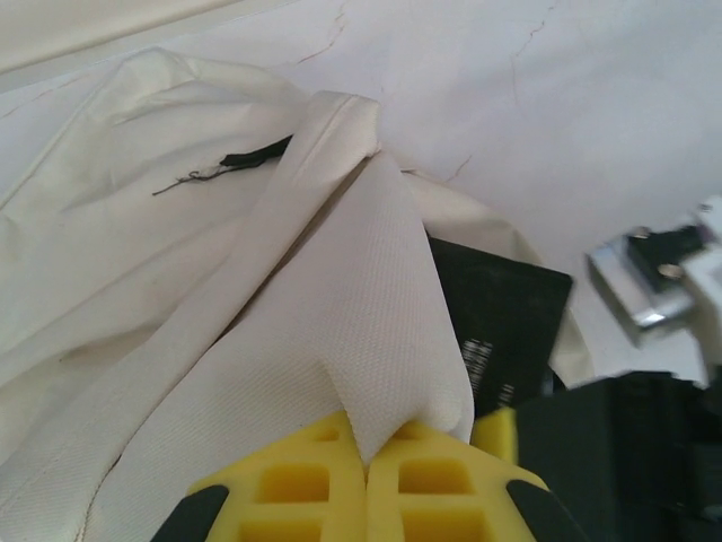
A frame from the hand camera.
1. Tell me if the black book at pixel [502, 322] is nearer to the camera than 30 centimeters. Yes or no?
yes
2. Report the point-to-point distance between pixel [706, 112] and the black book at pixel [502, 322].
35.4 centimeters
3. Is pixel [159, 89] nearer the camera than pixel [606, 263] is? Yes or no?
no
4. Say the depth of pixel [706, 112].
39.1 centimeters
